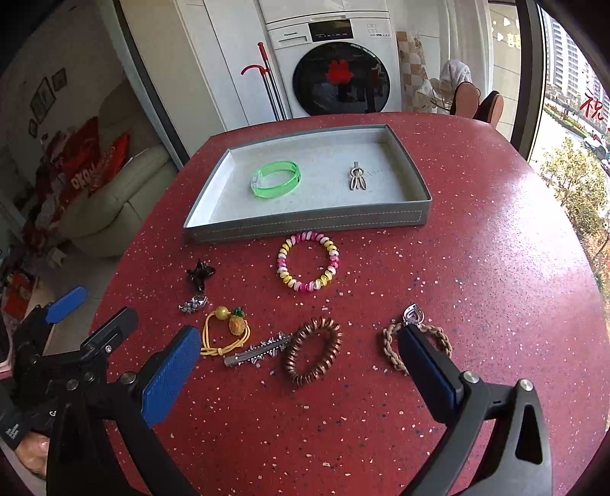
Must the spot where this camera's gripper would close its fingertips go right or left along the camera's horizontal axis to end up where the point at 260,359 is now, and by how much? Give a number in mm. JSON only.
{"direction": "left", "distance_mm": 34}

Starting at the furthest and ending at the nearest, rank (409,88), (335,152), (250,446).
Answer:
(409,88) > (335,152) > (250,446)

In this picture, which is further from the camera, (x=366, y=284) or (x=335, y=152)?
(x=335, y=152)

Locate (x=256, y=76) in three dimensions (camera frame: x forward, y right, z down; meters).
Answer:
(0.928, -0.218, -0.953)

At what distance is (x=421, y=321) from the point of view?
0.569 ft

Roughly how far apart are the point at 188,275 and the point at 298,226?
0.484ft

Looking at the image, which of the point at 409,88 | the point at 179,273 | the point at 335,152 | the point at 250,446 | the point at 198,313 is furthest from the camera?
the point at 409,88

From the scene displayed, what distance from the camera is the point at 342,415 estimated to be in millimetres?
148

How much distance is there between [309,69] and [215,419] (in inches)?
50.65

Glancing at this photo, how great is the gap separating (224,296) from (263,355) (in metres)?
0.08

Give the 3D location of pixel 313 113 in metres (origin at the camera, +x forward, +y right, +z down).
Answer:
(1.086, 0.083, -0.790)

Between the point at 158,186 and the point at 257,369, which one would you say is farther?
the point at 158,186

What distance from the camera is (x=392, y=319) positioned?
185 mm

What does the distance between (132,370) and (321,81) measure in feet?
4.20

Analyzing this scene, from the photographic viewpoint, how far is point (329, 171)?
1.049 ft

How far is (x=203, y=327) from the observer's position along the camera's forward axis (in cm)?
21.6

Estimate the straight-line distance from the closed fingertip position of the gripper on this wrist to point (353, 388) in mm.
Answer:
81

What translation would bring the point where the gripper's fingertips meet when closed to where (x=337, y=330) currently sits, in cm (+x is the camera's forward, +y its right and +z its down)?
(5.0, 3.0, 1.9)

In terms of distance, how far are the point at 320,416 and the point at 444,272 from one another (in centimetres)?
17.1

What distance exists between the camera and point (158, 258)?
30.6 centimetres

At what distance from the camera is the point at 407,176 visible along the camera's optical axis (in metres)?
0.27

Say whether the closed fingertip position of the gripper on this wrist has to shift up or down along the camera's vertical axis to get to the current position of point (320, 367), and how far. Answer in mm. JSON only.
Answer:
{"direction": "down", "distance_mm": 42}

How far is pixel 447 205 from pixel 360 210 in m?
0.12

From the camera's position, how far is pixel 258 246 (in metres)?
0.27

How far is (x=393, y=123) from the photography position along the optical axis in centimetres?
39.8

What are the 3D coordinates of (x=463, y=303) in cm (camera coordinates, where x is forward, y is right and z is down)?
(17.3, 15.1, 3.9)

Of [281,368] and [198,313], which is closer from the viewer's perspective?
[281,368]
